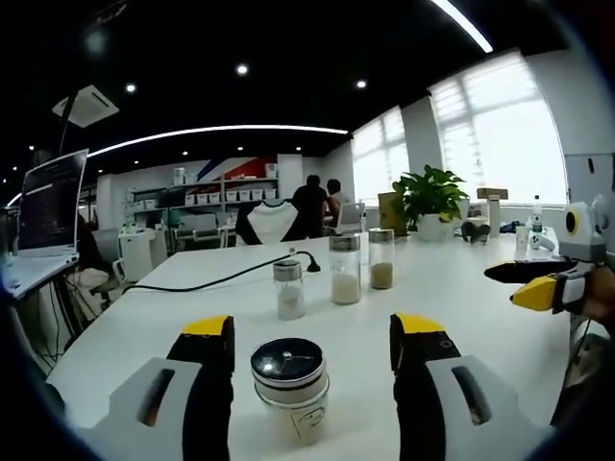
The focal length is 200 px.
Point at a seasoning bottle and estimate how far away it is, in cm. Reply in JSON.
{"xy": [344, 249], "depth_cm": 33.0}
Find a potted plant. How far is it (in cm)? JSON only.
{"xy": [430, 196], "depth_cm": 81.6}
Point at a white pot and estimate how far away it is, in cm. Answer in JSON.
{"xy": [430, 230], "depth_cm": 83.0}
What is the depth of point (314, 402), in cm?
8.5
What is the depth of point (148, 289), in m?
0.377
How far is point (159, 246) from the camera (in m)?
2.938
